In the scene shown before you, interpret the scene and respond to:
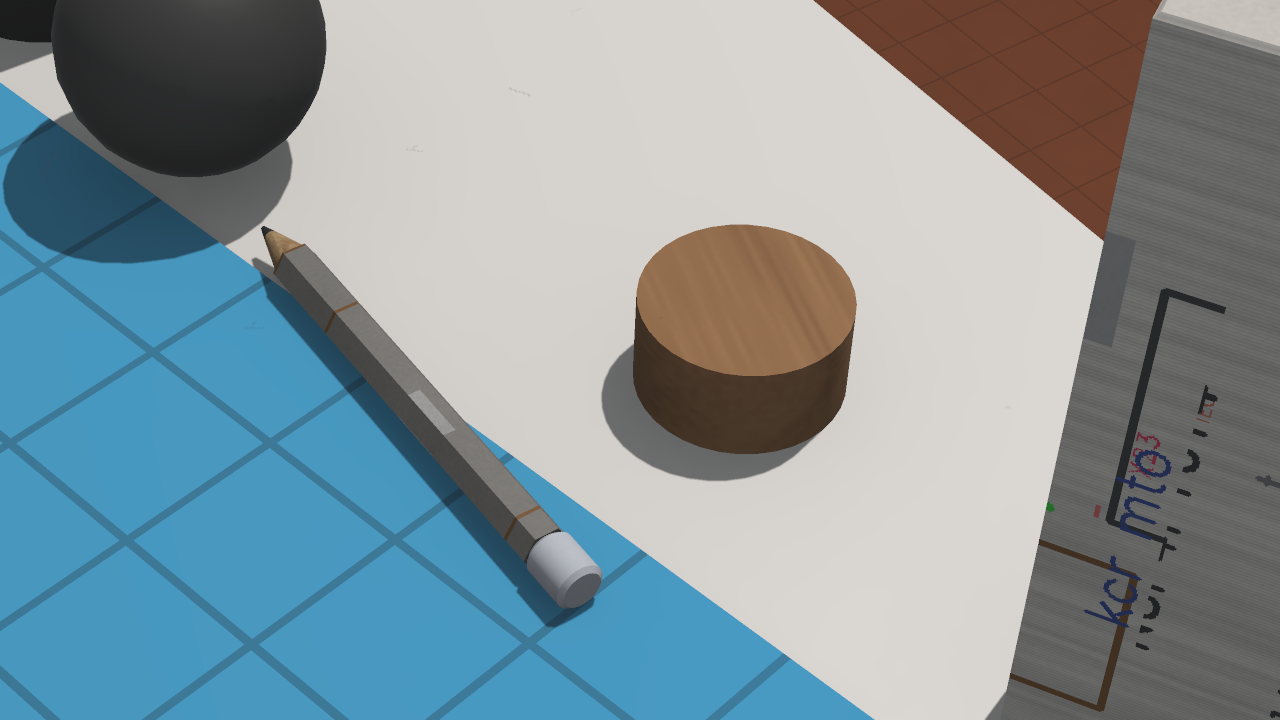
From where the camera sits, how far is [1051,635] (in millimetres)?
407

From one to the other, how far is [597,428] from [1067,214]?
121mm

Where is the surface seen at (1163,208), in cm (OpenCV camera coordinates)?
(6.9, -2.0, 34.3)

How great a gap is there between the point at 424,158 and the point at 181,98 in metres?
0.065

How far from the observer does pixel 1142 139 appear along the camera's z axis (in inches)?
13.27

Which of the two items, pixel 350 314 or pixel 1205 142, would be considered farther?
pixel 350 314

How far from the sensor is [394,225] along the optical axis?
55.0 cm

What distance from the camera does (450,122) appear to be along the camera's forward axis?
0.575 metres

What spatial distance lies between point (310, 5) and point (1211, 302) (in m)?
0.245

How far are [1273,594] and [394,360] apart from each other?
192 millimetres

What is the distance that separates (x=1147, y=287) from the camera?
353mm

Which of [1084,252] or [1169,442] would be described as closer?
[1169,442]

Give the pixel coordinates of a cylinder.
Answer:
[743,338]

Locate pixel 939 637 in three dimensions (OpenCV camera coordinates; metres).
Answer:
(0.055, 0.051, 0.476)

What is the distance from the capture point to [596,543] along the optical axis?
0.487m

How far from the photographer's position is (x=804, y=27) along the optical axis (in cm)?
60.4

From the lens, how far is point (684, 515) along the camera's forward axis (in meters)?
0.495

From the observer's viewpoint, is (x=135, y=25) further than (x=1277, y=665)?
Yes
